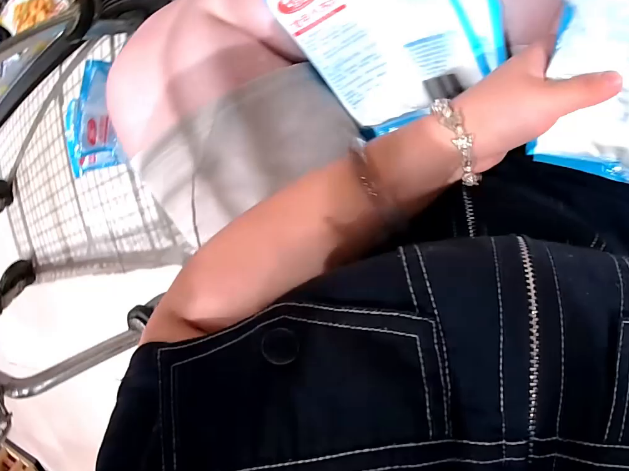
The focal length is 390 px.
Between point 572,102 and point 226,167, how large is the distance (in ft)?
0.799

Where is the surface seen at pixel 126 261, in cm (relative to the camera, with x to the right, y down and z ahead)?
(-37.5, 3.7, 69.1)

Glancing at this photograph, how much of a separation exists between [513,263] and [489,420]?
57mm

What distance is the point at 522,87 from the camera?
0.576 feet

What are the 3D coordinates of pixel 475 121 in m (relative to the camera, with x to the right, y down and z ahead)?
(0.081, -0.062, 0.184)

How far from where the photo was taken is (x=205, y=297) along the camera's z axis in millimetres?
226

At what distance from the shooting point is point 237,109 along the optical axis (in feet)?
0.920

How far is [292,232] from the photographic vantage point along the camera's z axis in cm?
21.3

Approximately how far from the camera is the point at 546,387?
0.100m

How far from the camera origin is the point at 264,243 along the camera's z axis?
21.3 centimetres

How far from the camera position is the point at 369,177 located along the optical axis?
0.667 feet

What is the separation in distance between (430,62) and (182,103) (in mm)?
191

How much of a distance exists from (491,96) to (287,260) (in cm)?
14.3

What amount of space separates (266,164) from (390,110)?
0.115 metres

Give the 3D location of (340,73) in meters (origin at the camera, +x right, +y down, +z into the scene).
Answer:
(0.014, -0.132, 0.297)

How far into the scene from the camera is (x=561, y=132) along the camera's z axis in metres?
0.197

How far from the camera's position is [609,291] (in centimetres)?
10.7
